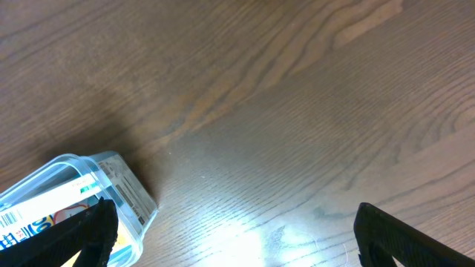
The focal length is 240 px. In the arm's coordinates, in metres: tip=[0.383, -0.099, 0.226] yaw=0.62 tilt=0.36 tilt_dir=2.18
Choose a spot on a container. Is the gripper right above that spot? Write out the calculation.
Container: pixel (101, 169)
Going straight down, the gripper lands at: (235, 146)
Offset right in the picture ≈ -0.150 m
Offset up in the picture ≈ -0.019 m
Picture right, in the arm's axes = (cos(yaw), sin(yaw)) = (cos(0.62), sin(0.62)) = (0.814, 0.581)
Picture up, in the arm's axes = (-sin(yaw), cos(yaw)) = (-0.581, 0.814)
Move = offset right * picture right + offset up * picture up = -0.150 * (0.814, 0.581) + (-0.019) * (-0.581, 0.814) = (-0.111, -0.103) m
New position = tip + move = (0.383, -0.099) + (-0.111, -0.103) = (0.272, -0.202) m
Distance to move = sqrt((-0.111)^2 + (-0.103)^2) = 0.151 m
Lined up (within 0.02 m)? 0.151 >= 0.02, so no
